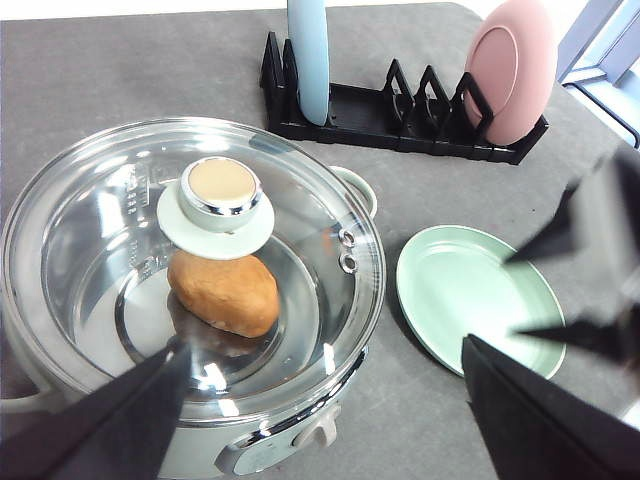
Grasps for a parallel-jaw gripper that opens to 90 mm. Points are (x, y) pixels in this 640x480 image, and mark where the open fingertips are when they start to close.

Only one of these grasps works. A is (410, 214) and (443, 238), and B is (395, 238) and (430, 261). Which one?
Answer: B

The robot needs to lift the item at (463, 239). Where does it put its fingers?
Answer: [[393, 247], [420, 266]]

